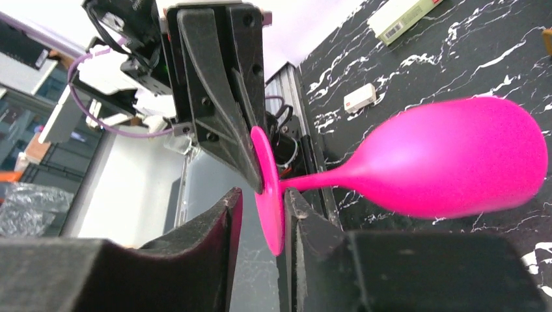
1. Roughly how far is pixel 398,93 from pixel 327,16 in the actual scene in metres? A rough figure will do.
0.33
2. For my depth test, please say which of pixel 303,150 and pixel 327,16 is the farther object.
pixel 327,16
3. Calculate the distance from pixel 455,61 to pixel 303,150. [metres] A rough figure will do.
0.29
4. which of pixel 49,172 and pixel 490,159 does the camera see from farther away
pixel 49,172
